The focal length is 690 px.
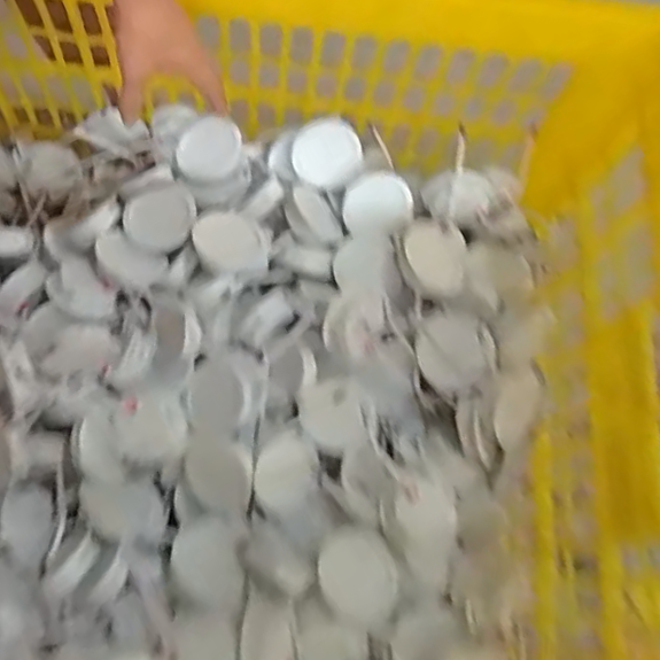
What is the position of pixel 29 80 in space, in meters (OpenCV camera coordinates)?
(-0.332, -0.275, 0.704)

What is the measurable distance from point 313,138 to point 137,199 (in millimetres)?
196

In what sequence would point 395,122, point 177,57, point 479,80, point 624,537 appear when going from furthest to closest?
1. point 395,122
2. point 479,80
3. point 624,537
4. point 177,57

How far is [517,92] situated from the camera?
2.101 ft

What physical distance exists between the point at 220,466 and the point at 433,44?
43.2 cm

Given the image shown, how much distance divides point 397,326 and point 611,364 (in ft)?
0.663

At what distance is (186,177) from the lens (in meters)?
0.708

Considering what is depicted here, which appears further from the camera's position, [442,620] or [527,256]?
[527,256]

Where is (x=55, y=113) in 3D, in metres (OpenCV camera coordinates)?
(-0.320, -0.253, 0.752)

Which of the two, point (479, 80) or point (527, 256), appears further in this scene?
point (527, 256)

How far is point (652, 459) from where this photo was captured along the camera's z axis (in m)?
0.522

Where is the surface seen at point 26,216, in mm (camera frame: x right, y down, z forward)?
(-341, -127, 733)

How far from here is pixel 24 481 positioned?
65.4 cm

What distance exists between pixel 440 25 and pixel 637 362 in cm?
31.0

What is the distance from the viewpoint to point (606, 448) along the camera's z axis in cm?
58.7

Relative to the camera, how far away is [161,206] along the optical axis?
0.667 m

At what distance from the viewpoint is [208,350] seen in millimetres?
675

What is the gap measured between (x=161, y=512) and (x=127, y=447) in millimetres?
81

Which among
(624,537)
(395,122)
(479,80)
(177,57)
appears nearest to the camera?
(177,57)

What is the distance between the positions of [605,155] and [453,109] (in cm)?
14.3

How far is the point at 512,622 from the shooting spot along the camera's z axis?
0.697 metres

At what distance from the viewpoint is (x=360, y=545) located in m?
0.675

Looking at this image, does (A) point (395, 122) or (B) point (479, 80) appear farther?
(A) point (395, 122)
